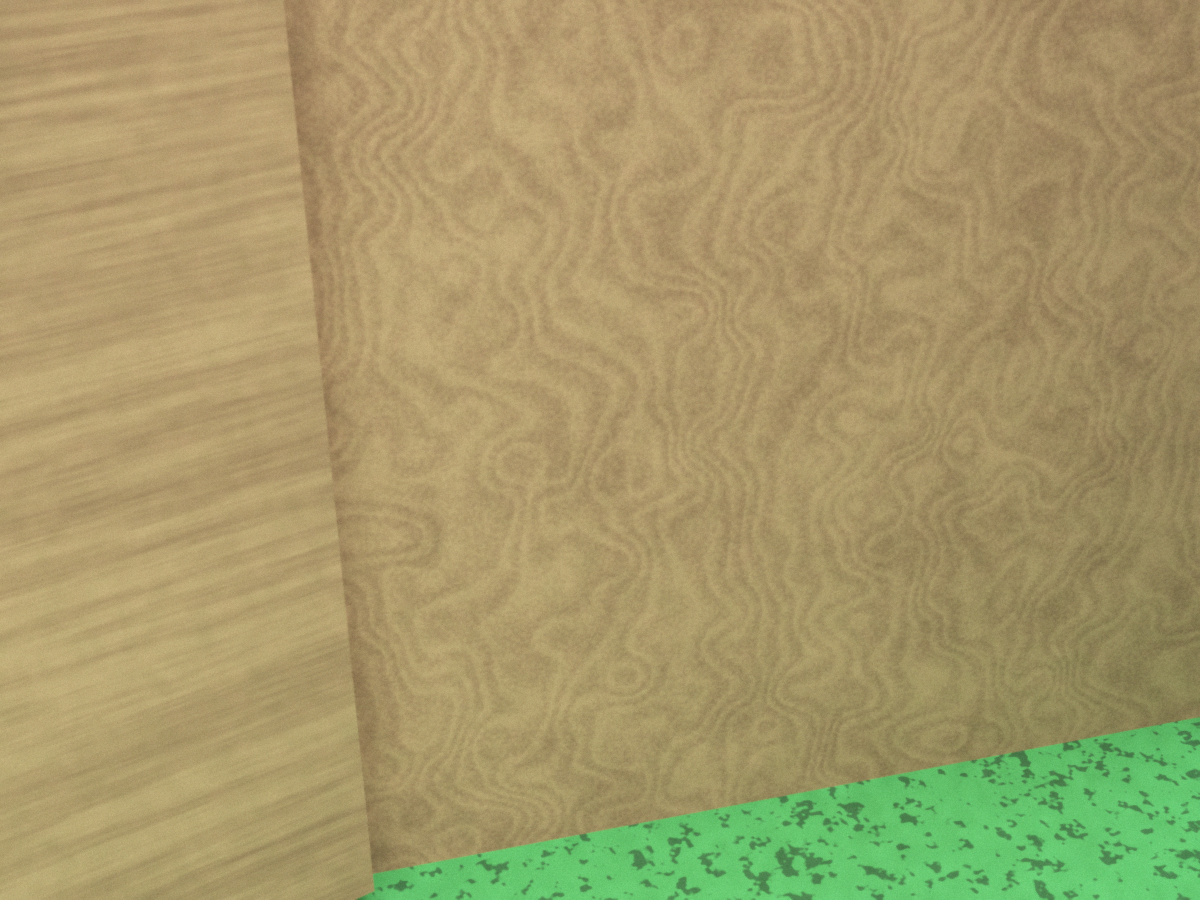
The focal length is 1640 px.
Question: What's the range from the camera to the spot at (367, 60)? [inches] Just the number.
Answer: 13.1

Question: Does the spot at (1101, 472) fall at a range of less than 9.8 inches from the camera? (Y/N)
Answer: N

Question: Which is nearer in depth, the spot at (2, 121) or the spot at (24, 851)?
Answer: spot at (2, 121)

